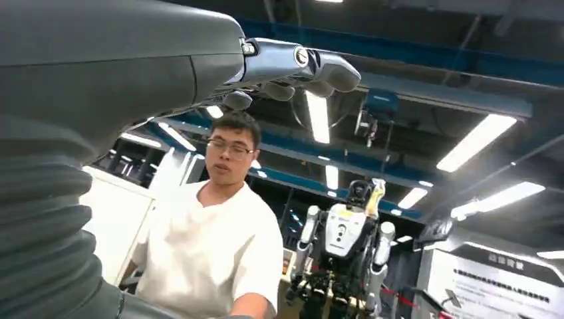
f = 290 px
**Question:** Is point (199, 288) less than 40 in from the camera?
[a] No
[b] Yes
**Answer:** [b]

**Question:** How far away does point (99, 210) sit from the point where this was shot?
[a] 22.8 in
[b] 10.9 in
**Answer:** [a]

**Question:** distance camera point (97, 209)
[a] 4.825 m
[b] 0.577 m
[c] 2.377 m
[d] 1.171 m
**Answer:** [b]

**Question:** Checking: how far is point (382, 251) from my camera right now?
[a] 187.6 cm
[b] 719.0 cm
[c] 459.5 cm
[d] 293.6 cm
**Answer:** [a]

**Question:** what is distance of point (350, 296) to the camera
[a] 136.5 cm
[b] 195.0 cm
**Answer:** [b]

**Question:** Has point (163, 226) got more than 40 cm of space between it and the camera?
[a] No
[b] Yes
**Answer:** [b]

